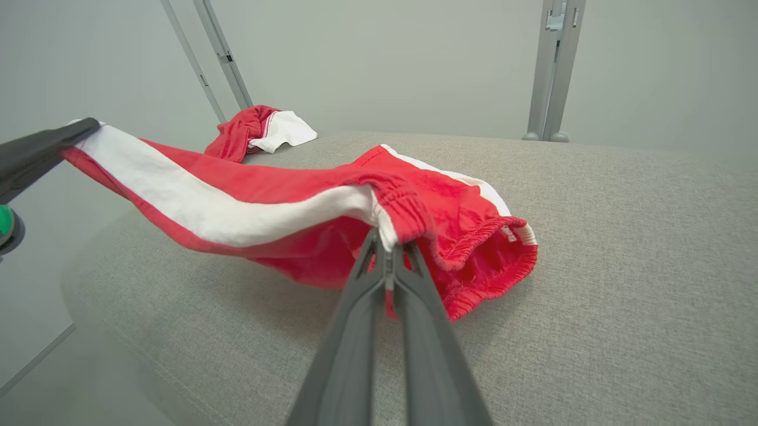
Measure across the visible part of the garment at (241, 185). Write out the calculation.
Actual span: about 34.0 cm
Endpoints: (83, 140), (532, 268)
Apparent span = sqrt((532 - 83)^2 + (268 - 140)^2) = 467 px
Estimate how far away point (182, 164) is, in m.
0.20
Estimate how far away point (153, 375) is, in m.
0.25
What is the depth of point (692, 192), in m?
0.28
